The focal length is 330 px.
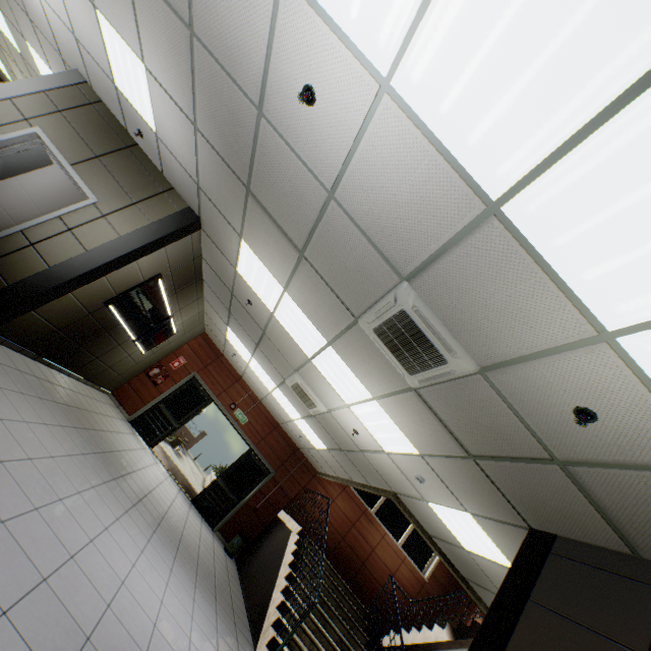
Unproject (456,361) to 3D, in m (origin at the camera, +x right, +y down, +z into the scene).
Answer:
(1.15, 0.32, 2.85)

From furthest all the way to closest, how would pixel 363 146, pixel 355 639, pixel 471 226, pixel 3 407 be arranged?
pixel 355 639, pixel 3 407, pixel 363 146, pixel 471 226

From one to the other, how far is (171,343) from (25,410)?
5.94 meters

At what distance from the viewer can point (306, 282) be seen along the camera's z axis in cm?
408

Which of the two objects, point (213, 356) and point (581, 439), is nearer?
point (581, 439)

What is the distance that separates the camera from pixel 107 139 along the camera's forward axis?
5.41 meters

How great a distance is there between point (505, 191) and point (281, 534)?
958 centimetres

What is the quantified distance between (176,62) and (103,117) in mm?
3136

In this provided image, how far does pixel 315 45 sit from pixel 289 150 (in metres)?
0.86

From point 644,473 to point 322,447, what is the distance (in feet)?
22.3

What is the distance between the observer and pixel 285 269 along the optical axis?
429 centimetres

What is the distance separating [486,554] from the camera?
4828mm

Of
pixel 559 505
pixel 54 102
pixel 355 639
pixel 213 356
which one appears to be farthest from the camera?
pixel 213 356

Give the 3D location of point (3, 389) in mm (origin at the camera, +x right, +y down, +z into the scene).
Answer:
(-3703, 731, 3744)

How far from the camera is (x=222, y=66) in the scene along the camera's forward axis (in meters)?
2.97

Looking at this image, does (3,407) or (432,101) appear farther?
(3,407)

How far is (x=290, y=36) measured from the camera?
7.46 feet

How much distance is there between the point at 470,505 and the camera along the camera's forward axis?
4.30 m

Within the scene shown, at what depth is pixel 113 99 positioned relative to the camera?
17.2 ft

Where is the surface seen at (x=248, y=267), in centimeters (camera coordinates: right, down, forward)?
(-121, -92, 514)

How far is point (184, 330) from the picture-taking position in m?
9.54

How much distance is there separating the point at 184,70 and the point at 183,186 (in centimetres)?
201

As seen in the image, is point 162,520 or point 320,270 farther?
point 162,520
